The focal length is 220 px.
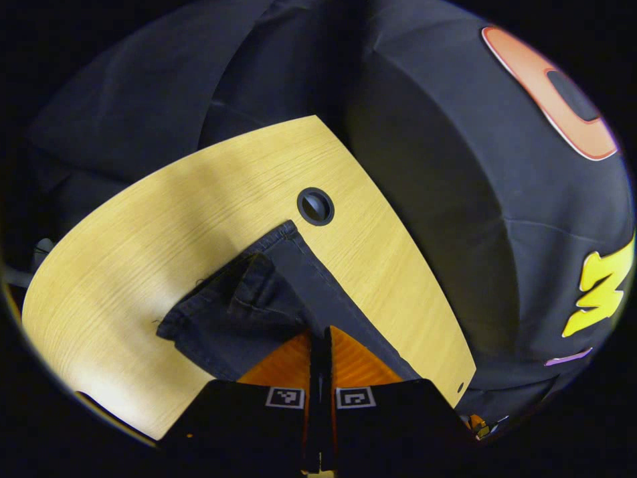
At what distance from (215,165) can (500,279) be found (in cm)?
50.6

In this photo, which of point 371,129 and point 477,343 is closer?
point 371,129

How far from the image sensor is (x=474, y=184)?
0.230 m

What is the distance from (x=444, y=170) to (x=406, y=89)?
13.8 cm

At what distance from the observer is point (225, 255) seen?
208mm

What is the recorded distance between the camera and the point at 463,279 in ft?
1.164

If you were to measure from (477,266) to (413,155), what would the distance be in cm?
25.3

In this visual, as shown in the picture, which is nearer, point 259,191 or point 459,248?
point 259,191

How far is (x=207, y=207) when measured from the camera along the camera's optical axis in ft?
0.688

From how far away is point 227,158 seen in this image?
0.774 feet

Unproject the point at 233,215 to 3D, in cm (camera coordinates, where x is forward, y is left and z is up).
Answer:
(22.4, 9.5, 2.9)

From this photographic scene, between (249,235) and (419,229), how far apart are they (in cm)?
28.8

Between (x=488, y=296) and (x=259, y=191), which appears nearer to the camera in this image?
(x=259, y=191)

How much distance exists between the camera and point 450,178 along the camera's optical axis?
9.82 inches

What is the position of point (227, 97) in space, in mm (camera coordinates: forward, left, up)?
(334, 200, 347)

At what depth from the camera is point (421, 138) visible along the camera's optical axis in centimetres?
23.6

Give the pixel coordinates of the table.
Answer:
(119,266)

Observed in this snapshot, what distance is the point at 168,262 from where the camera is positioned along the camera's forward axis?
0.172 meters
